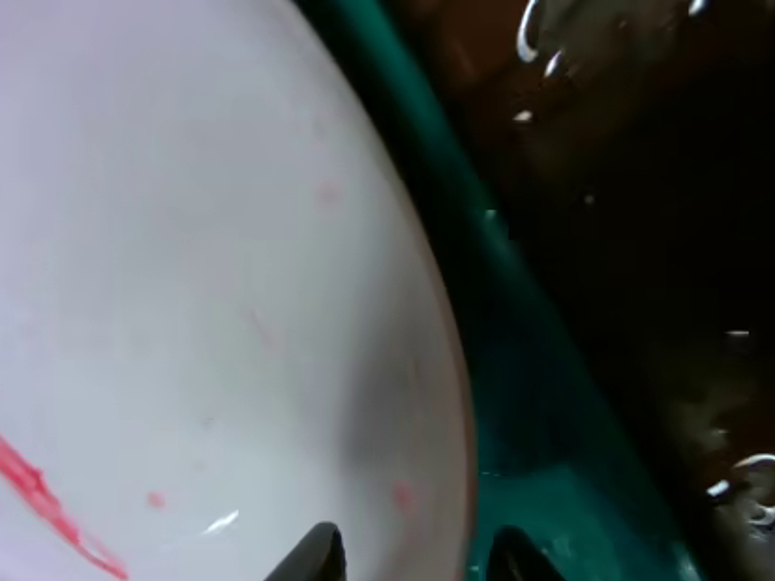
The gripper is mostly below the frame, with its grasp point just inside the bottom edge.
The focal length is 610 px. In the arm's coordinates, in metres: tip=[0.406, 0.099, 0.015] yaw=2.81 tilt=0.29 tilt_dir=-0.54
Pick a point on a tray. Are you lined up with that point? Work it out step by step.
Tray: at (569, 506)
Where the gripper would land: (439, 496)
Error right in the picture: about 0.022 m
Error up in the picture: about -0.001 m
Picture right, in the arm's axes = (cos(yaw), sin(yaw)) = (cos(2.81), sin(2.81)) = (-0.946, 0.326)
Picture up, in the arm's axes = (-sin(yaw), cos(yaw)) = (-0.326, -0.946)
Move = error right * picture right + error up * picture up = 0.022 * (-0.946, 0.326) + (-0.001) * (-0.326, -0.946) = (-0.020, 0.008) m
New position = tip + move = (0.406, 0.099) + (-0.020, 0.008) = (0.386, 0.107) m
Distance to move = sqrt((-0.020)^2 + 0.008^2) = 0.022 m
Lined up (within 0.02 m)? 0.022 >= 0.02, so no
